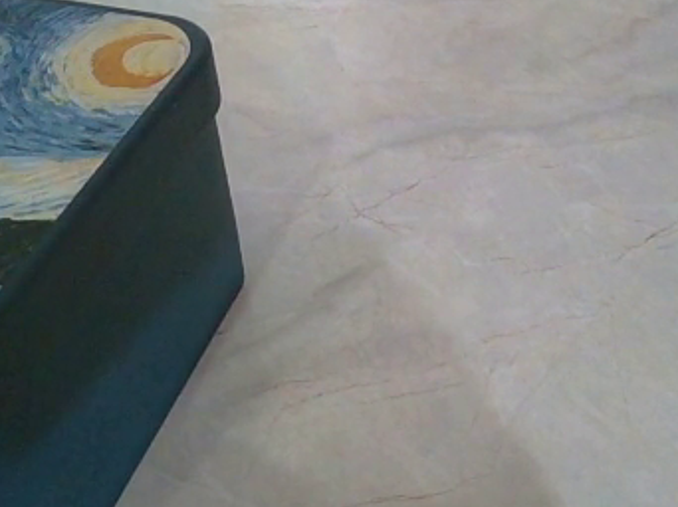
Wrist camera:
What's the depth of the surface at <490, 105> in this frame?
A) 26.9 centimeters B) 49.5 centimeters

A

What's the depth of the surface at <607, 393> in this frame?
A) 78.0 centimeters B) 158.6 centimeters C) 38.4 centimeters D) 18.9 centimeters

D

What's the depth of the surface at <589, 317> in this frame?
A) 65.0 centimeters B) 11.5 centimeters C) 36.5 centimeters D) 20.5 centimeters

D

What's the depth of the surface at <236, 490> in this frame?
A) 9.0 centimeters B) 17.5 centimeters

B

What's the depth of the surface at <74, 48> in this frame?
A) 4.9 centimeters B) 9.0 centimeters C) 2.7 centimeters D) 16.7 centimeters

D

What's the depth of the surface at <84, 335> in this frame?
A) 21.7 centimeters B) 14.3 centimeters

B

